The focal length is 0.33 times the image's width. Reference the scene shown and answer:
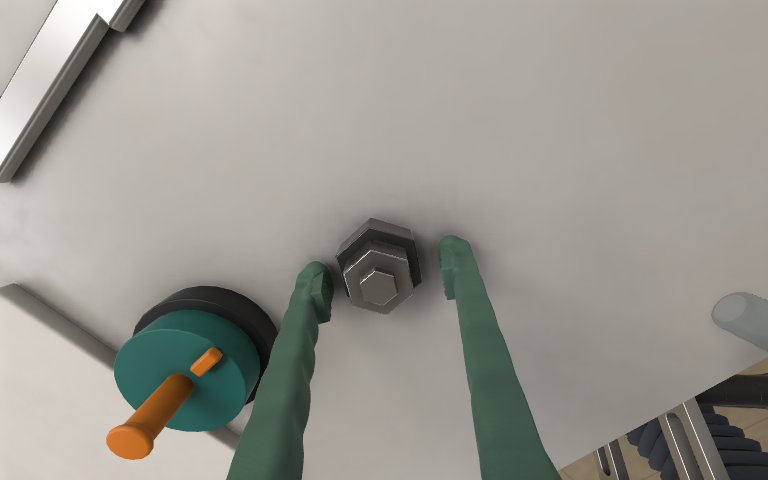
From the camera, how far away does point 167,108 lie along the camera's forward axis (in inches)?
5.93

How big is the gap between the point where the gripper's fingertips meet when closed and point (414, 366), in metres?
0.09

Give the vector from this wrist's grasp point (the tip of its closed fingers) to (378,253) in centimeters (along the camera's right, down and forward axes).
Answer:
(-0.3, -1.1, -3.9)

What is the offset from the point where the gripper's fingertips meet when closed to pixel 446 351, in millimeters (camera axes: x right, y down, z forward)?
(45, 63, 27)

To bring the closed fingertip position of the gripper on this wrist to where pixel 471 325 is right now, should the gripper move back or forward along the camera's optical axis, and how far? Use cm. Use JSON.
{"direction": "back", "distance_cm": 8.1}

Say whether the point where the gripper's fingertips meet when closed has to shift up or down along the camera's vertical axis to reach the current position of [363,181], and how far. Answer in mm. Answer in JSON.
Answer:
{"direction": "up", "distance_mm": 52}

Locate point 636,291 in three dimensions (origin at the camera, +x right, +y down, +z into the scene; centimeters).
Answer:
(16.9, 3.4, 18.4)

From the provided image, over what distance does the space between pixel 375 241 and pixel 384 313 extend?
0.04m

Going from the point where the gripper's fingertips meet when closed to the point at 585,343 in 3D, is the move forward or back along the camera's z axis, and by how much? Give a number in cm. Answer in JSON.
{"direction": "forward", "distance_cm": 2.5}

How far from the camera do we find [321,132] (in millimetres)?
154

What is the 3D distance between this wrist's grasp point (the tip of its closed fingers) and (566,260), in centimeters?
11.7

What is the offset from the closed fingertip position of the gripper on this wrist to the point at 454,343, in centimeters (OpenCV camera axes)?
(5.0, 5.7, 2.5)

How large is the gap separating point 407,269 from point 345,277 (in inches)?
1.22

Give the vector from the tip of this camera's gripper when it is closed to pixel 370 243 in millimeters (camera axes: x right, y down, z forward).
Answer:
(-7, -15, -29)

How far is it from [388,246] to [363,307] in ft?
0.11

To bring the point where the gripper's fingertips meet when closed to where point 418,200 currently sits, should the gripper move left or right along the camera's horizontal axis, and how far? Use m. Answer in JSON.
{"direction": "right", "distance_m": 0.020}

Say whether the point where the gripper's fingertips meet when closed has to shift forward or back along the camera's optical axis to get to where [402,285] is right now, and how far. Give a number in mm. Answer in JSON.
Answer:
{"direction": "back", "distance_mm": 34}

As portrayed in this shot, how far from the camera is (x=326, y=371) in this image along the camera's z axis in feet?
0.67

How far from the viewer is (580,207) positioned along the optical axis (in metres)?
0.17

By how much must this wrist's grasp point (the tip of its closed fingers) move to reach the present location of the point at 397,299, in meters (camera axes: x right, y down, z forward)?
(0.007, 0.013, -0.031)
